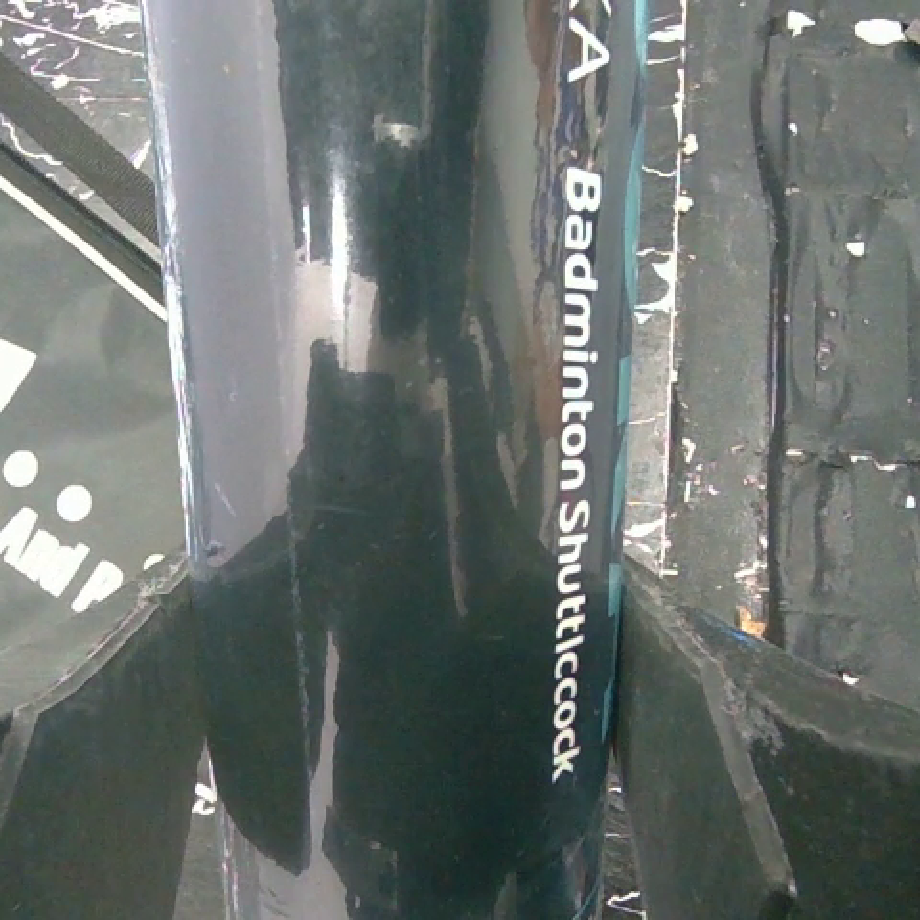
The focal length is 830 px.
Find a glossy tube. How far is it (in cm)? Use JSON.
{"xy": [399, 135], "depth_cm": 8.7}
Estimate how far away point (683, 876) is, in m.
0.094
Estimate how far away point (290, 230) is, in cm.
9.1
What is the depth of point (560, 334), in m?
0.095
